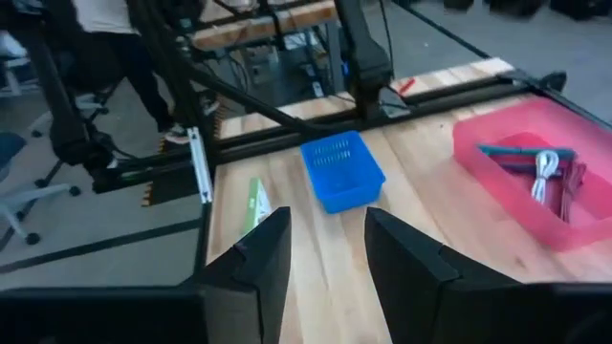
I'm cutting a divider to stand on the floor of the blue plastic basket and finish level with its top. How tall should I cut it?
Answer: approx. 53 mm
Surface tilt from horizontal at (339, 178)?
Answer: approx. 1 degree
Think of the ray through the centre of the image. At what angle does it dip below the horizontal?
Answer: approx. 42 degrees
